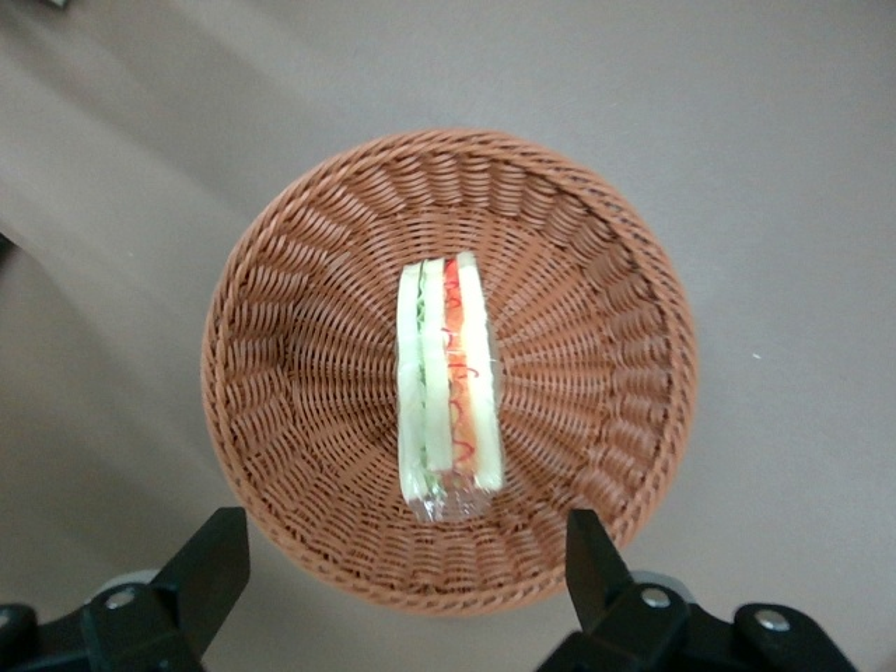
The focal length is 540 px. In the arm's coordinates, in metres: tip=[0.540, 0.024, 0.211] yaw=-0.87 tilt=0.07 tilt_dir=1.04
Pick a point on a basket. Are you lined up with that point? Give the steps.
Basket: at (280, 280)
Going straight down, the gripper lands at: (430, 432)
Error right in the picture ~ -0.097 m
Error up in the picture ~ 0.074 m
Picture right, in the arm's axes = (cos(yaw), sin(yaw)) = (cos(-0.87), sin(-0.87)) = (0.645, -0.764)
Picture up, in the arm's axes = (-sin(yaw), cos(yaw)) = (0.764, 0.645)
Move = error right * picture right + error up * picture up = -0.097 * (0.645, -0.764) + 0.074 * (0.764, 0.645) = (-0.006, 0.122) m
Target = tip + move = (0.540, 0.024) + (-0.006, 0.122) = (0.534, 0.146) m
Distance to move = sqrt((-0.006)**2 + 0.122**2) = 0.122 m
Lined up (within 0.02 m)? 0.122 >= 0.02, so no
